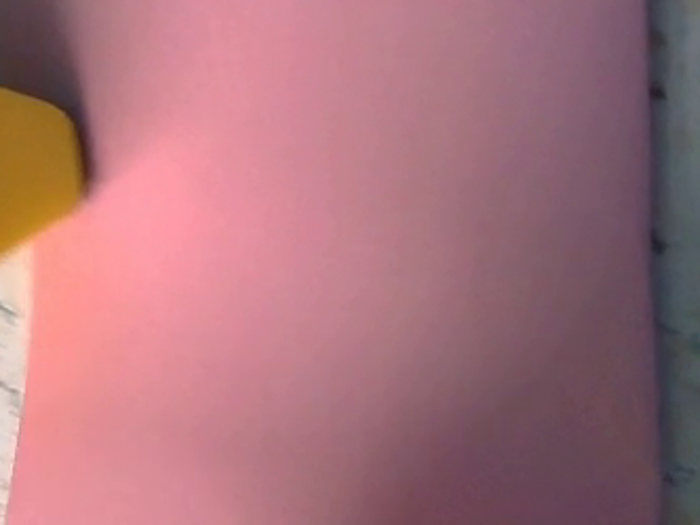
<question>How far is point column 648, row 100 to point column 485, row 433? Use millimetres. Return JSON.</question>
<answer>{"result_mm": 39}</answer>
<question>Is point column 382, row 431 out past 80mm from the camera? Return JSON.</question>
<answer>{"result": true}</answer>
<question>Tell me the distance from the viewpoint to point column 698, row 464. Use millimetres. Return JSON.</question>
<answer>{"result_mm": 82}</answer>
